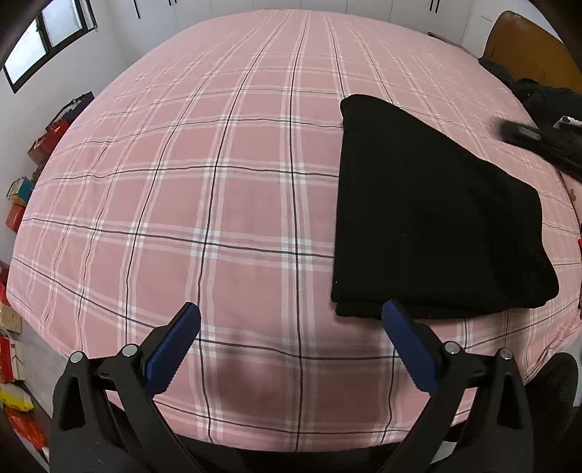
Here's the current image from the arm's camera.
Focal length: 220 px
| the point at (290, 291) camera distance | 16.2 centimetres |
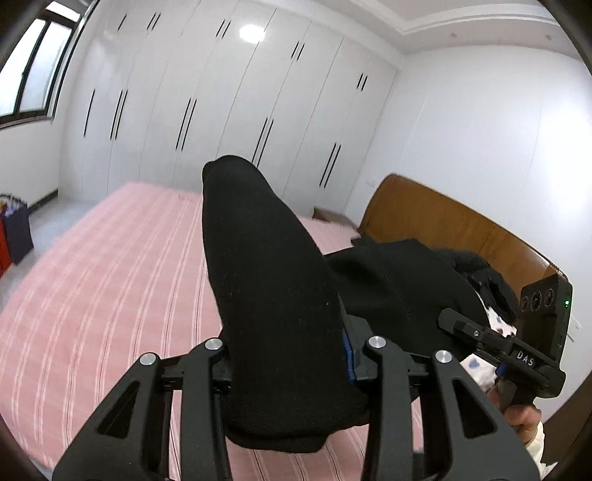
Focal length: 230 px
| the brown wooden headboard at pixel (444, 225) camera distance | 118.8 centimetres |
